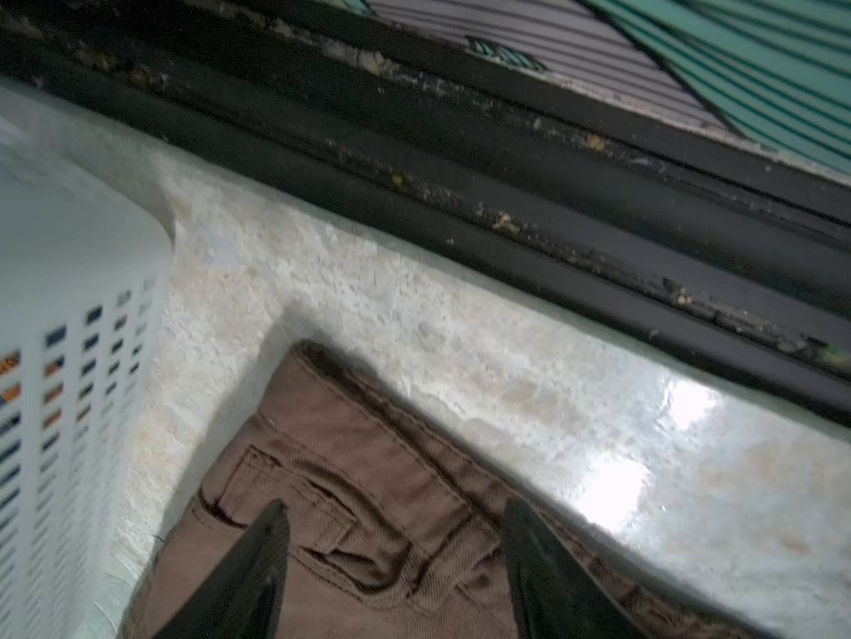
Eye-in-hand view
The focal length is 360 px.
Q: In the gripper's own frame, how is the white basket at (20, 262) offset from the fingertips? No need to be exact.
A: 10cm to the left; 6cm up; 3cm forward
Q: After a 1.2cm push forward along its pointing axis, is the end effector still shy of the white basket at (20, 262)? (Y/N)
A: Y
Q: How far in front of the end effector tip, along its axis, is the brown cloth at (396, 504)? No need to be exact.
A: About 5cm
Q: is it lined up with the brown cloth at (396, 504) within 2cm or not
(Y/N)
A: N
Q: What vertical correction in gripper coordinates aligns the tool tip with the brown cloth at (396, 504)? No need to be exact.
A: 5cm down
